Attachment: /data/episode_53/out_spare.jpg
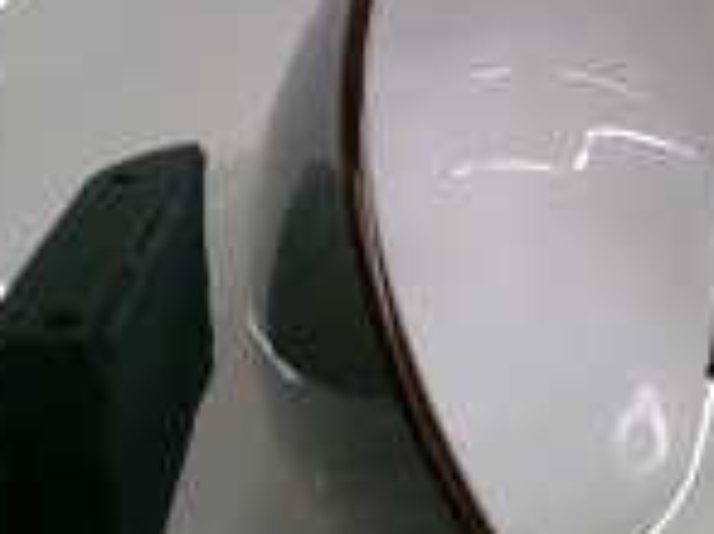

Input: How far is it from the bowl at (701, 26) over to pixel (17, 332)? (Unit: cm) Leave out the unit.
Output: 12.0
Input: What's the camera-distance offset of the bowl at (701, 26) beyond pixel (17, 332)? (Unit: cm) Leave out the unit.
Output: 8.5
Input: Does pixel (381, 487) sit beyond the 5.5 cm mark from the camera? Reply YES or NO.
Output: YES
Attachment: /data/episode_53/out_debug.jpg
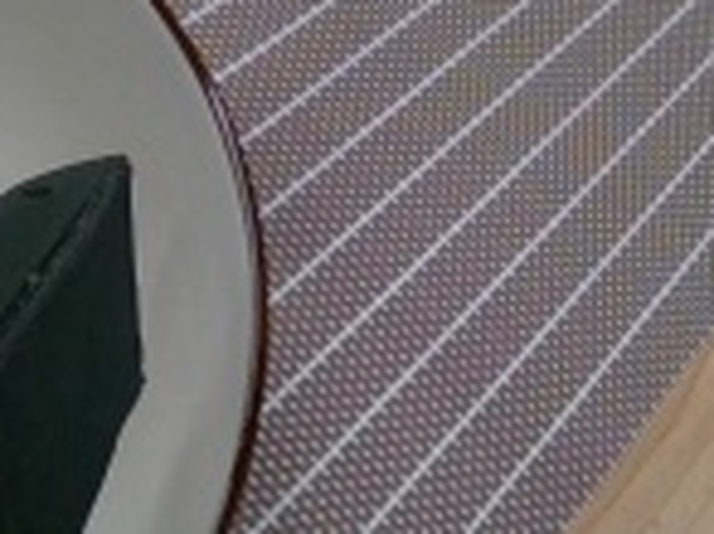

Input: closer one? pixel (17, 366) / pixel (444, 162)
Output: pixel (17, 366)
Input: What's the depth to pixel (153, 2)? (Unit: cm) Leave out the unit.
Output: 16.0
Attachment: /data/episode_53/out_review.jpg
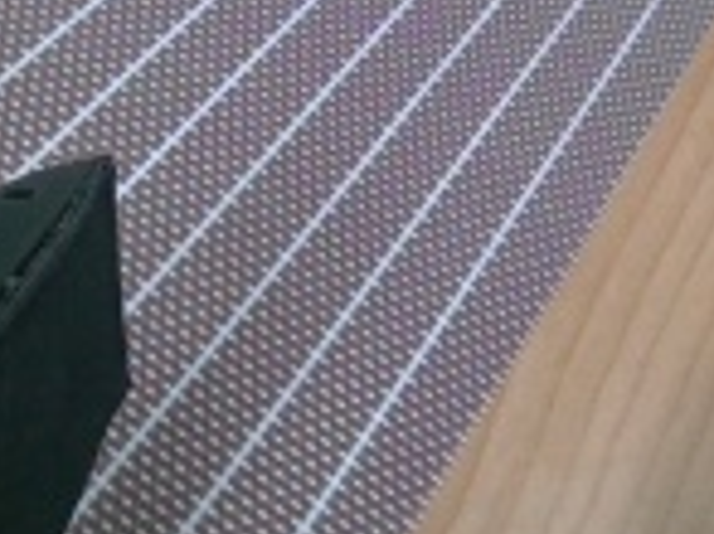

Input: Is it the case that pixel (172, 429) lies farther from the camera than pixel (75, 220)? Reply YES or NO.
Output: YES
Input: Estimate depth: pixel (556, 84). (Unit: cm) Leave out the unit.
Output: 19.6
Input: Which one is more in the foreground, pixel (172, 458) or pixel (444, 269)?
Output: pixel (172, 458)
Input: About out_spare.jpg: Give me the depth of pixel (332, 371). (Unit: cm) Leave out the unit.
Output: 9.0
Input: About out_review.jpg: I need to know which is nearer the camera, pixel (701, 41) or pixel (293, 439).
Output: pixel (293, 439)
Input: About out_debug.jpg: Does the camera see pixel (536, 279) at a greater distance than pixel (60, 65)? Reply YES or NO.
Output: YES
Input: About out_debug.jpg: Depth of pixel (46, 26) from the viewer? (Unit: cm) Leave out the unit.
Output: 16.7
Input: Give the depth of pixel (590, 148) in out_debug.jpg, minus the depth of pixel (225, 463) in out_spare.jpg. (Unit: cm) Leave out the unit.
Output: 7.4
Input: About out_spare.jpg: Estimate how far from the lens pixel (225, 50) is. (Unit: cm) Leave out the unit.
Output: 16.6
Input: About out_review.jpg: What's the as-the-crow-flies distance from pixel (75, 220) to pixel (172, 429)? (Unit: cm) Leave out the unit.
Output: 6.4
